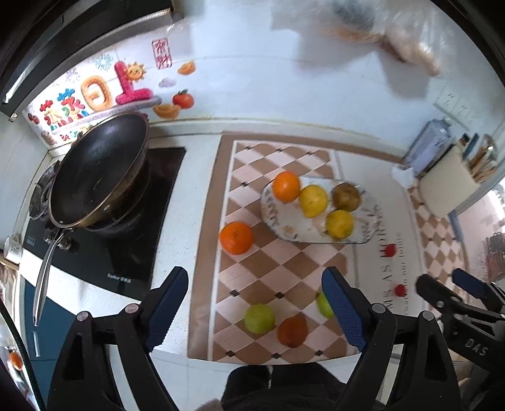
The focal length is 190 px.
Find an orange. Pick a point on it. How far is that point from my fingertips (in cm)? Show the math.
Where the fingertips would meet: at (253, 265), depth ≈ 13.1 cm
Orange: at (286, 183), depth ≈ 37.4 cm
Forward = object depth − fingertip depth = 37.4 − 13.1 = 24.3 cm
Right of the fingertips ≈ 6.5 cm
Down from the fingertips ≈ -9.6 cm
Total distance = √(forward² + right² + down²) = √(24.3² + 6.5² + (-9.6)²) = 26.9 cm
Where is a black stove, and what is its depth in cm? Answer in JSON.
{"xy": [118, 263], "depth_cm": 34.4}
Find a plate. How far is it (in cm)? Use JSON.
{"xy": [286, 220], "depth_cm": 39.8}
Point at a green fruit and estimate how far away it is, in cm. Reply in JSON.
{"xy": [260, 318], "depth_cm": 27.7}
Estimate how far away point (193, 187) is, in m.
0.44
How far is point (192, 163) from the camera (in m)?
0.47
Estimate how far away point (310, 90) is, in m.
0.39
